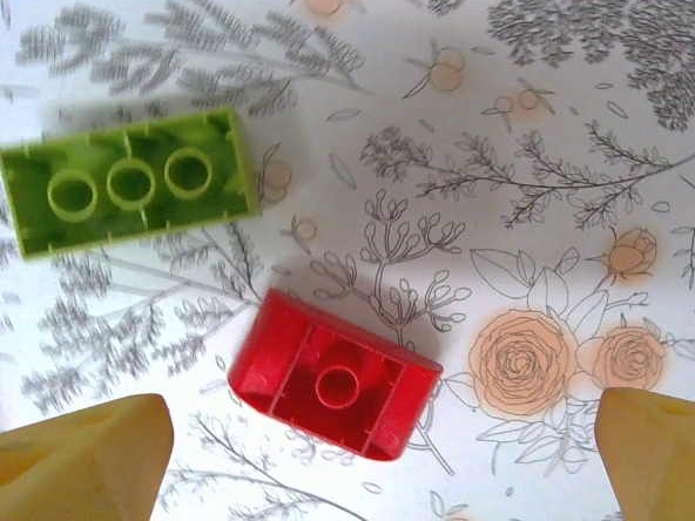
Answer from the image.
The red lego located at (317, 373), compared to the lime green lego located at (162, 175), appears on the right side in the image.
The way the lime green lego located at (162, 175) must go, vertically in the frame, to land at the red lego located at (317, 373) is down.
